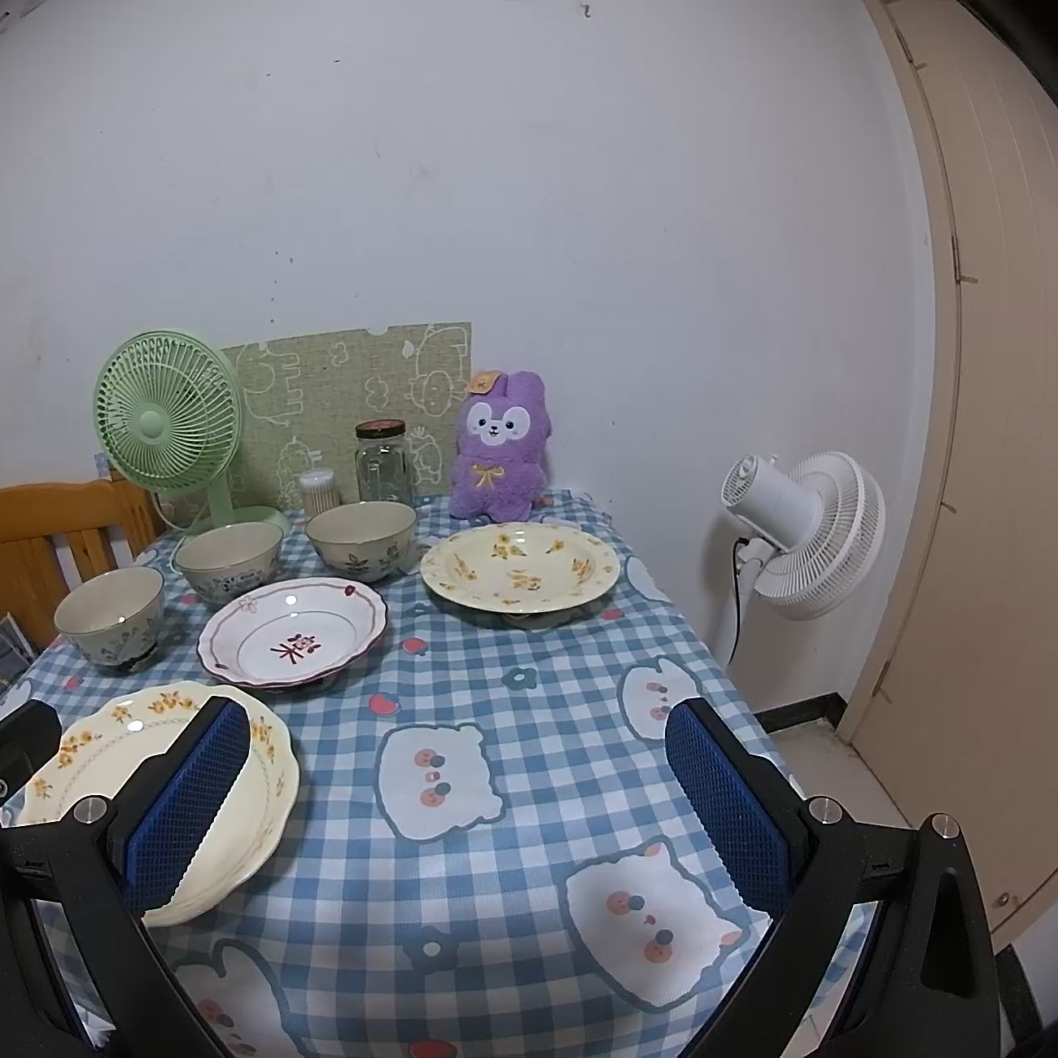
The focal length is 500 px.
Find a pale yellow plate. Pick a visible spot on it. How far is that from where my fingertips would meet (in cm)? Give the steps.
Where the fingertips would meet: at (460, 697), depth ~ 12.9 cm
Pale yellow plate: at (517, 567), depth ~ 56.6 cm
Forward = object depth - fingertip depth = 56.6 - 12.9 = 43.7 cm
Right of the fingertips ~ 6.7 cm
Down from the fingertips ~ -2.7 cm
Total distance = sqrt(forward**2 + right**2 + down**2) = sqrt(43.7**2 + 6.7**2 + (-2.7)**2) = 44.3 cm
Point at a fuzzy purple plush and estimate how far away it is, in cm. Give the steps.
Location: (503, 427)
Edges: (458, 442), (543, 449)
Span in pixels = sqrt((543 - 458)**2 + (449 - 442)**2) = 85 px
Real span ~ 11.9 cm
Depth = focal length * real span / span in pixels = 500 * 11.9 / 85 = 70.0 cm
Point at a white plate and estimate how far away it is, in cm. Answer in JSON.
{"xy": [286, 633], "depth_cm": 46.3}
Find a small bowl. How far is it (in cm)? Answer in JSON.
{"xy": [110, 633], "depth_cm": 36.2}
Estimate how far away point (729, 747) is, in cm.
8.5
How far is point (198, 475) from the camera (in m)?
0.574
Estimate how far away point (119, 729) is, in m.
0.312
